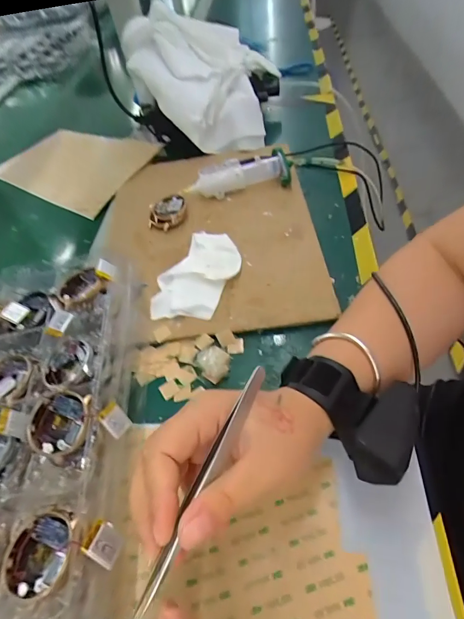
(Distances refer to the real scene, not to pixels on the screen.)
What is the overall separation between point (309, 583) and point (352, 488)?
6.5cm

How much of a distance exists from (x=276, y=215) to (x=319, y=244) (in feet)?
0.233

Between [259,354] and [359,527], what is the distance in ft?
0.514

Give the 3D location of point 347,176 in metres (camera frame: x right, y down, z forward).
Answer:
(0.157, -0.179, 0.496)

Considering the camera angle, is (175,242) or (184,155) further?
(184,155)

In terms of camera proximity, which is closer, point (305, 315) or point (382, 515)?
point (382, 515)

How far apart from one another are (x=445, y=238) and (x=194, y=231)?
0.268 meters

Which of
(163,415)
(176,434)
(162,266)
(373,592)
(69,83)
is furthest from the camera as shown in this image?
(69,83)

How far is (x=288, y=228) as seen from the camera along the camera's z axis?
433 mm

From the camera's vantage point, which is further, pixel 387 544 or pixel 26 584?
pixel 387 544

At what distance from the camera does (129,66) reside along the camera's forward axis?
57.5cm

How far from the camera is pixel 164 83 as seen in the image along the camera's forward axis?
0.541 meters

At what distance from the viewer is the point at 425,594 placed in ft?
0.705

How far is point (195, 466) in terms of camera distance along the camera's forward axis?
0.735 ft

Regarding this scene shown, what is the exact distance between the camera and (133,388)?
13.09 inches

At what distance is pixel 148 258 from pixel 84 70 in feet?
3.187

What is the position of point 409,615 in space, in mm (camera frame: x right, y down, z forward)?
(106, 182, 210)

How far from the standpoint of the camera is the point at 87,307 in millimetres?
348

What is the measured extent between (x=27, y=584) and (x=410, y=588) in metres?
0.225

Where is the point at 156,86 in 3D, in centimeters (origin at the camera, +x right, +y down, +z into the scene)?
(-11.2, -32.9, 55.2)

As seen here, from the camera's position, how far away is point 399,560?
0.225 m

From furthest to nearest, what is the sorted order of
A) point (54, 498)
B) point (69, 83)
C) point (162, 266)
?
point (69, 83)
point (162, 266)
point (54, 498)

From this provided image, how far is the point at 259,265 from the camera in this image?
39.6 cm
